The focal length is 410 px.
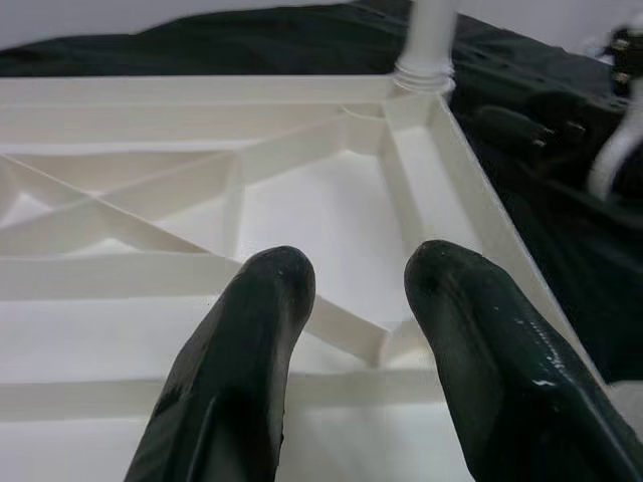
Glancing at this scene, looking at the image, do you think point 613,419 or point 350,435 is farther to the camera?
point 350,435

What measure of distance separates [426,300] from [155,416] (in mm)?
56

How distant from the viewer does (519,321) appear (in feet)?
0.204

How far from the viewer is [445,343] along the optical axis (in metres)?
0.077

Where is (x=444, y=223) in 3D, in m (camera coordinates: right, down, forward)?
(0.060, -0.008, 0.200)

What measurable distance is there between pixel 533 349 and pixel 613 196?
0.254 metres

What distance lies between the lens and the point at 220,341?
0.201ft

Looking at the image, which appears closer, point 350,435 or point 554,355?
point 554,355

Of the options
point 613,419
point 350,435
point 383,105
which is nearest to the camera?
point 613,419

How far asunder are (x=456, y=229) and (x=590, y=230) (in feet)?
0.370

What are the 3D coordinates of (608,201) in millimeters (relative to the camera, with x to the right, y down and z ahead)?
(181, -25, 255)

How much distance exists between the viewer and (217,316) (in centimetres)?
6.6

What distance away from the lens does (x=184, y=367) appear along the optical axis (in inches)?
2.39

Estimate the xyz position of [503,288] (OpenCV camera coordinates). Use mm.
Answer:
(31, 8, 69)

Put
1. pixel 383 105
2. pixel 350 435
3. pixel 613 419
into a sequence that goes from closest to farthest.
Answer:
pixel 613 419, pixel 350 435, pixel 383 105

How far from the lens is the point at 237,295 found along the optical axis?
7.0 centimetres

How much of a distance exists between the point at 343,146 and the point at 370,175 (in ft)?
0.096

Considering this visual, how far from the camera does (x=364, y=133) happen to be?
25.1 centimetres

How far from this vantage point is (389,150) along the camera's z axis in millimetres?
242

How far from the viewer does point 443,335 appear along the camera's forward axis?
78mm

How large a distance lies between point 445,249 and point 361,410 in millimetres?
76

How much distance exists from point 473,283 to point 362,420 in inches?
3.27
